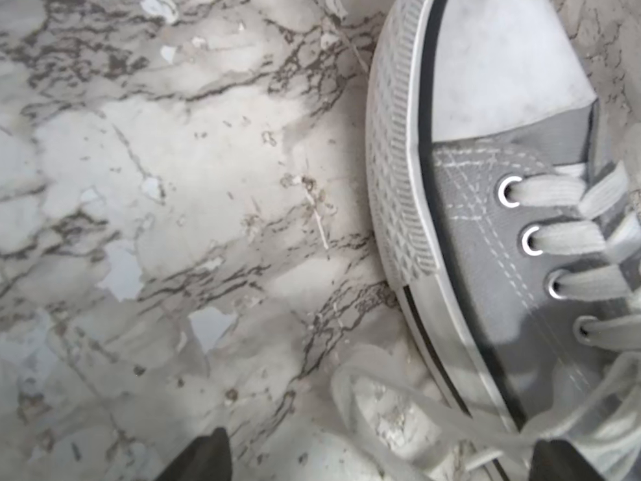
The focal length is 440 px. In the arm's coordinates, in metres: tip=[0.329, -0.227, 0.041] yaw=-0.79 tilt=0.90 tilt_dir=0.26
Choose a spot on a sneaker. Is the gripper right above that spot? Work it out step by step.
Sneaker: at (575, 343)
Spot straight below the gripper: (324, 436)
Offset right in the picture ≈ 0.065 m
Offset up in the picture ≈ 0.023 m
Picture right, in the arm's axes = (cos(yaw), sin(yaw)) = (cos(-0.79), sin(-0.79)) = (0.704, -0.710)
Picture up, in the arm's axes = (-sin(yaw), cos(yaw)) = (0.710, 0.704)
Move = offset right · picture right + offset up · picture up = 0.065 · (0.704, -0.710) + 0.023 · (0.710, 0.704) = (0.062, -0.030) m
Target = tip + move = (0.329, -0.227) + (0.062, -0.030) = (0.391, -0.257) m
Distance to move = √(0.062² + (-0.030)²) = 0.069 m
Lined up (within 0.02 m)? 0.069 ≥ 0.02, so no
